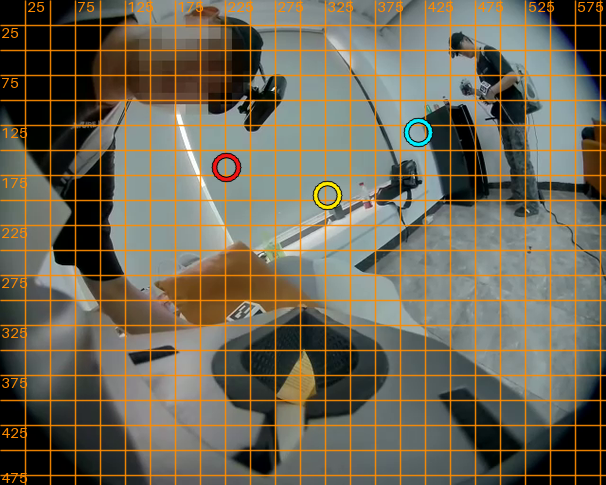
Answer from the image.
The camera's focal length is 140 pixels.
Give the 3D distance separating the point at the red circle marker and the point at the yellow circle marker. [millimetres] 753
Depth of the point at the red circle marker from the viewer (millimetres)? 818
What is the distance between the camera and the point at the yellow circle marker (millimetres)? 1076
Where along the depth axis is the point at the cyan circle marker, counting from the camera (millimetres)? 1039
